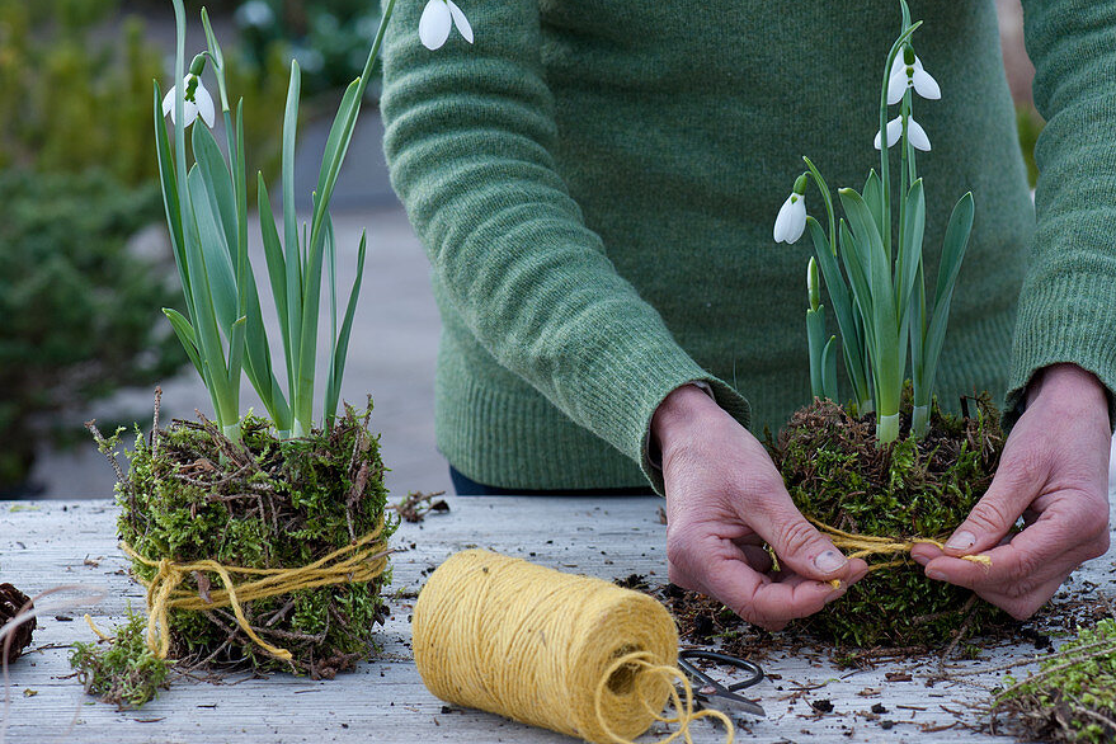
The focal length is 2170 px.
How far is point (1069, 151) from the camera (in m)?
1.360
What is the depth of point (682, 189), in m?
1.519
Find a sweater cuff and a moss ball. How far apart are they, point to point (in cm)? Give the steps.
Sweater cuff: at (1076, 337), depth ≈ 125.2 cm
Moss ball: at (891, 511), depth ≈ 121.3 cm
Difference in the image plane ≈ 14.6 cm
Depth difference = 125.2 − 121.3 = 3.9 cm
Distance = √(difference in the image plane² + depth difference²) = √(14.6² + 3.9²) = 15.1 cm
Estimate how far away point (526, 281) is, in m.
1.287
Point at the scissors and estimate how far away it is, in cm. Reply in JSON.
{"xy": [716, 690], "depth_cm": 114.3}
